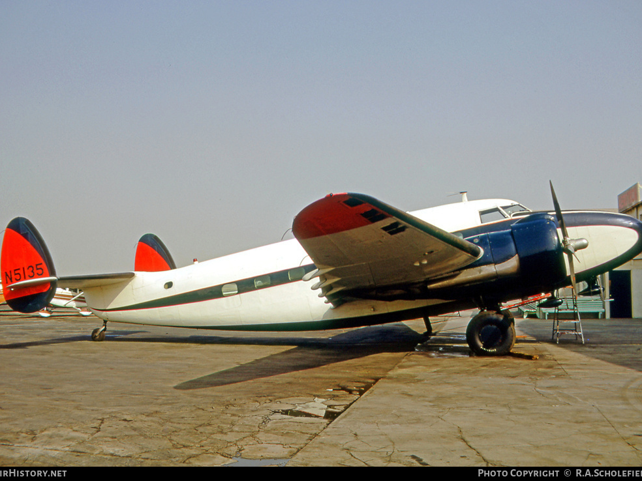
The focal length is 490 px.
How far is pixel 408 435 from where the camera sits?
4.45 metres

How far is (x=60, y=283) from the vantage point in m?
13.6

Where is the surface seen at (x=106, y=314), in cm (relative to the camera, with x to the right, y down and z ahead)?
(-605, 209, 1383)

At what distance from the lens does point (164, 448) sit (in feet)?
14.1

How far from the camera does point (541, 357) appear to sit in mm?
9248

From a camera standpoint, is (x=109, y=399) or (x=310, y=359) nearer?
(x=109, y=399)

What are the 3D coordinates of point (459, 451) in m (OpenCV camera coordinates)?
(1.11, 1.69, 3.91)

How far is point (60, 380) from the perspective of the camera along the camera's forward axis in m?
8.11

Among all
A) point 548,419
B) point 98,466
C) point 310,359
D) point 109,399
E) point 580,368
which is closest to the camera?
point 98,466

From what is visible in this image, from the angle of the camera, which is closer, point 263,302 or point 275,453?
point 275,453

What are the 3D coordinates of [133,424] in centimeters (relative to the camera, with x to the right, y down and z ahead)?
(-197, 194, 515)

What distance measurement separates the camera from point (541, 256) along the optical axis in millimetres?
9116

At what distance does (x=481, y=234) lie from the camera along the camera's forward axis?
33.8 feet

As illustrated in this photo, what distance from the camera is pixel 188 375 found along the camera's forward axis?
8642 mm

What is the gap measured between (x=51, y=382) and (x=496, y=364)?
7488mm

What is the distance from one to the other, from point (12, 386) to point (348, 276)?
584 centimetres

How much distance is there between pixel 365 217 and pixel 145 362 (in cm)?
613

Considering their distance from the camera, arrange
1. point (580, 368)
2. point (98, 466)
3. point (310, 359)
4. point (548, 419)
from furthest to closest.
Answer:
1. point (310, 359)
2. point (580, 368)
3. point (548, 419)
4. point (98, 466)

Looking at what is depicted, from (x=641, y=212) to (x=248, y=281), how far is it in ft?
68.0

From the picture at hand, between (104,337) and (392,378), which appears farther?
(104,337)

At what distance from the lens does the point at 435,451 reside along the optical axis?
392 cm

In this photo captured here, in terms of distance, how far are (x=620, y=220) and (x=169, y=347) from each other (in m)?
11.3

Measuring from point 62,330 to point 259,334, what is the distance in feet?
25.7
